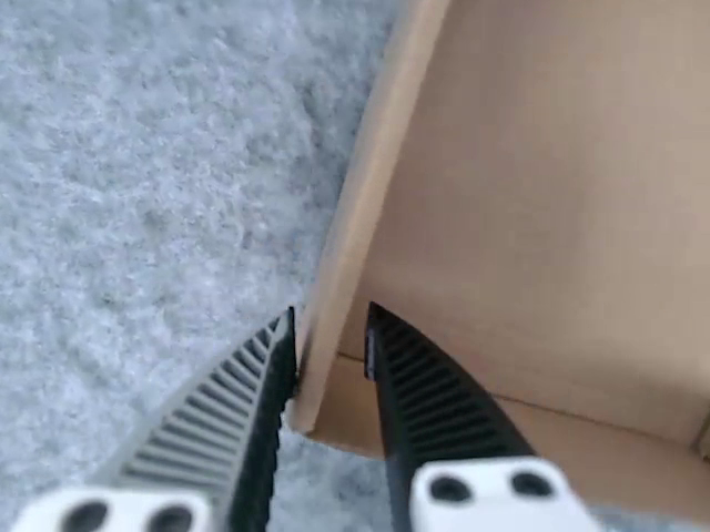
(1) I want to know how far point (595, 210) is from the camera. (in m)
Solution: 0.173m
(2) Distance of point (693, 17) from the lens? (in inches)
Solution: 6.3in
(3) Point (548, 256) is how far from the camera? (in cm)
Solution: 17.5cm
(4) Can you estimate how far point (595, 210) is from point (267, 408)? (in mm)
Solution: 133mm
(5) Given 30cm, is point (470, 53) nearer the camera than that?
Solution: yep
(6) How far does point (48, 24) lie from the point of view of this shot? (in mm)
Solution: 148mm
